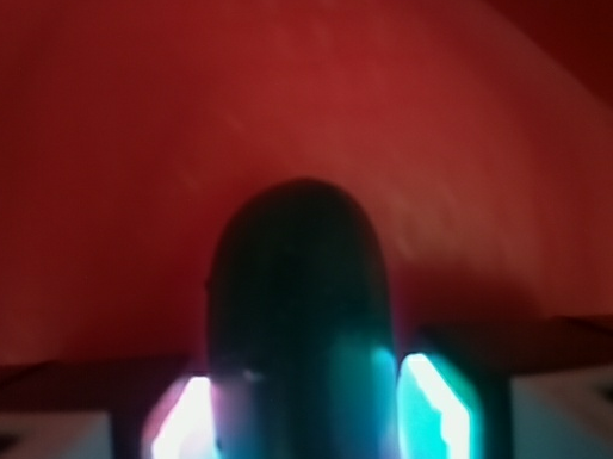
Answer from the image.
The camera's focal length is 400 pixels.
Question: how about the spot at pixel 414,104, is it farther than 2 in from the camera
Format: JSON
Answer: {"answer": true}

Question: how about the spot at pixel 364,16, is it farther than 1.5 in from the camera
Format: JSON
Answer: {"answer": true}

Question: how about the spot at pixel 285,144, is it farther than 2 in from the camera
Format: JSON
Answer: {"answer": true}

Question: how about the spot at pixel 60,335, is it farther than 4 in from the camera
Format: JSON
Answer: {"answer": false}

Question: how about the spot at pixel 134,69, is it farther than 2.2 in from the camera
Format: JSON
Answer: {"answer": true}

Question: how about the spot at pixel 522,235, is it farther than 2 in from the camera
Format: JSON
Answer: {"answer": true}

